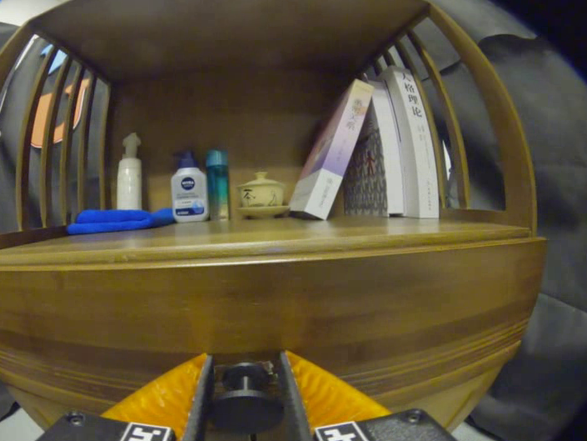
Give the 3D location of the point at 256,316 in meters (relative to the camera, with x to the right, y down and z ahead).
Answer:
(-0.018, 0.058, 0.133)

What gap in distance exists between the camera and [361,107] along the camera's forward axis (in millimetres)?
330

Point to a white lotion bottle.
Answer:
[189,188]

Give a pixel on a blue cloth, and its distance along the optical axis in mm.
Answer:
[114, 220], 310 mm

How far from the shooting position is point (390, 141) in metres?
0.36

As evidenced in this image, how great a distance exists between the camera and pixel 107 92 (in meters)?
0.39

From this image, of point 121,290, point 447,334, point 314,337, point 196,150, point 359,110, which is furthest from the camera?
point 196,150

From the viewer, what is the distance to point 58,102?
0.23 m

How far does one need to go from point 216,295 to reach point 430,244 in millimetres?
136

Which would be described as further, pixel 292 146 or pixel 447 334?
pixel 292 146

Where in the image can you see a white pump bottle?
(130,173)

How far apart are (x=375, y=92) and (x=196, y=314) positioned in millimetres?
406

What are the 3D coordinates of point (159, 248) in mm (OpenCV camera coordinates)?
(-74, 17, 135)

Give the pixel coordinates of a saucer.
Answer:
(261, 212)

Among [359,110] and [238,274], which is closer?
[238,274]

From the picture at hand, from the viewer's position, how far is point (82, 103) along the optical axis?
0.31 m

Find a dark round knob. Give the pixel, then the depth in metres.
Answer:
(246, 397), 0.090 metres

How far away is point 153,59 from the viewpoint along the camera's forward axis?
35.9 cm

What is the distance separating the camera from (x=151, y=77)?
427 millimetres

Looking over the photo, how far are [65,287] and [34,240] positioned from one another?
200 millimetres

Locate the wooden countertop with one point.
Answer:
(291, 238)

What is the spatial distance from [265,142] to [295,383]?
46.9cm

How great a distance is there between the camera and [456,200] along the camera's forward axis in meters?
0.31
